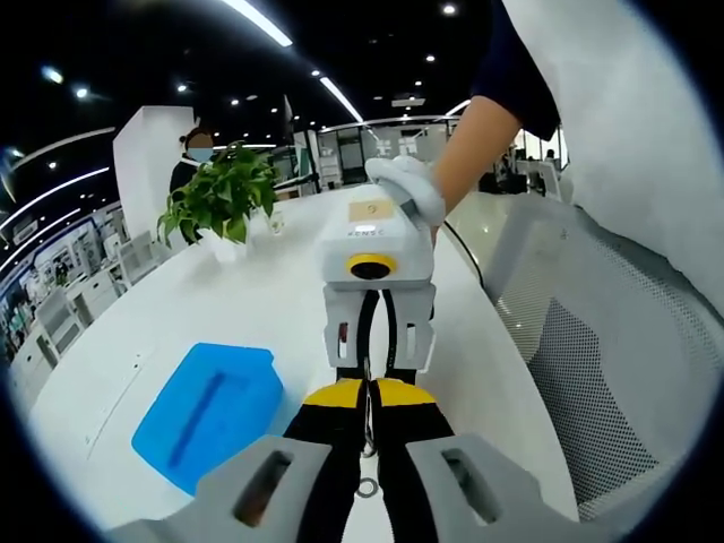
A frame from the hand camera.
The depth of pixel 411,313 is 16.8cm.
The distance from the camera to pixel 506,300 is 31.3cm.
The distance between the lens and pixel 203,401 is 20.3cm.
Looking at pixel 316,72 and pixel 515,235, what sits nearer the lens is pixel 515,235.
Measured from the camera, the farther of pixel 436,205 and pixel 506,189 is pixel 506,189.
